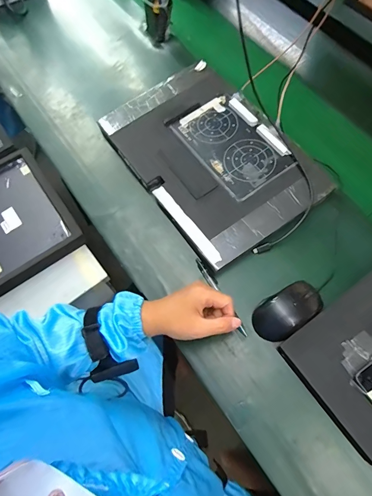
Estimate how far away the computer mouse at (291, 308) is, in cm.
49.5
